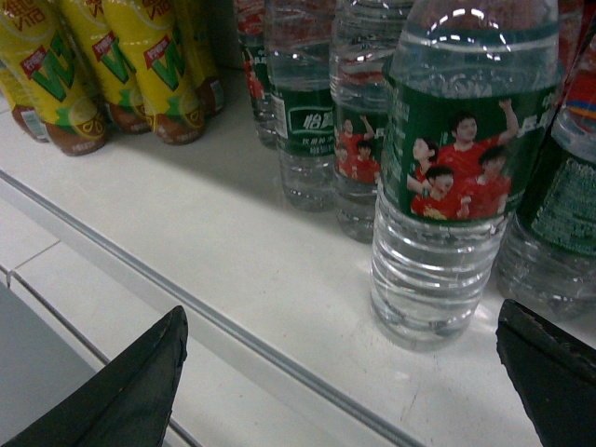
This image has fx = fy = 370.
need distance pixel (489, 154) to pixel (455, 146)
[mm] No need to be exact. 12 mm
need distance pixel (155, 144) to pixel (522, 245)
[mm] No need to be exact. 404 mm
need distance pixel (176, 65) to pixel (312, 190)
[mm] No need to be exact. 212 mm
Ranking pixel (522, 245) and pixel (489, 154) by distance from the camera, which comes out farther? pixel (522, 245)
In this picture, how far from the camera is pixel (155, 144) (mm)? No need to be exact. 451 mm
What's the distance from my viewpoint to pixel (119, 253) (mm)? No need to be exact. 324 mm
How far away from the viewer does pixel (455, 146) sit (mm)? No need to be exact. 129 mm
